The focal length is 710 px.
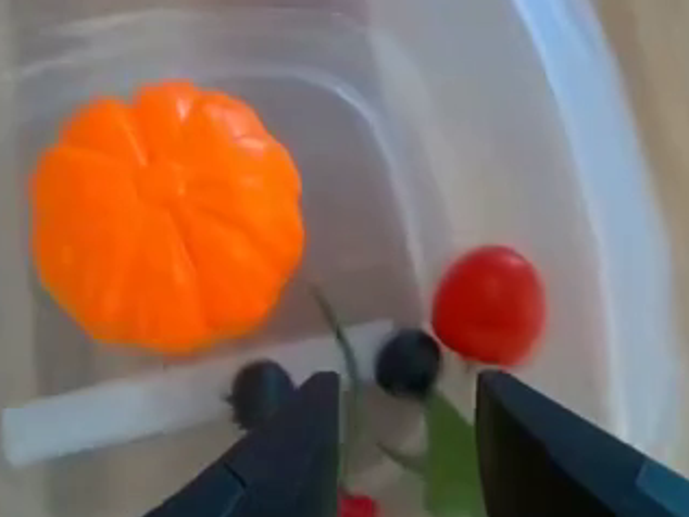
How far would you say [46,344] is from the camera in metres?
0.158

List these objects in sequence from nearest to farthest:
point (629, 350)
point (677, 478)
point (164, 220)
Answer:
point (677, 478)
point (164, 220)
point (629, 350)

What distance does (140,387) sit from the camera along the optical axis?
158 millimetres

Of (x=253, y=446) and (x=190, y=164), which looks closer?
(x=253, y=446)

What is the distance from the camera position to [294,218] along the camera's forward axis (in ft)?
0.459

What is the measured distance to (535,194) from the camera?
0.587 ft

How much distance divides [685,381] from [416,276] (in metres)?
0.071

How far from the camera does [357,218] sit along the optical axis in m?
0.172

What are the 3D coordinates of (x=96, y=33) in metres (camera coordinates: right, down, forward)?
(-0.061, -0.055, 0.175)

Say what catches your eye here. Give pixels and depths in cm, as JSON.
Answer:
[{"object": "small red cherry tomato", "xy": [487, 305], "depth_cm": 15.4}, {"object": "orange mandarin", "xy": [166, 213], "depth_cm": 12.7}]

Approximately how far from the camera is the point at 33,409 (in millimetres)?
153

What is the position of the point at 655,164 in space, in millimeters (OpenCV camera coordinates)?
(81, -25, 184)

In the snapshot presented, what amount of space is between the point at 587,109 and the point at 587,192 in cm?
2.3

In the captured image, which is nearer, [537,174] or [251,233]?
[251,233]

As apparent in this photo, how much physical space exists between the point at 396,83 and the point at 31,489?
5.03 inches

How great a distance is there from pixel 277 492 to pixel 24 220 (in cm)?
12.1

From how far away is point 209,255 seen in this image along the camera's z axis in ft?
0.424

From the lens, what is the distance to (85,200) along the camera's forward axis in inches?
5.02
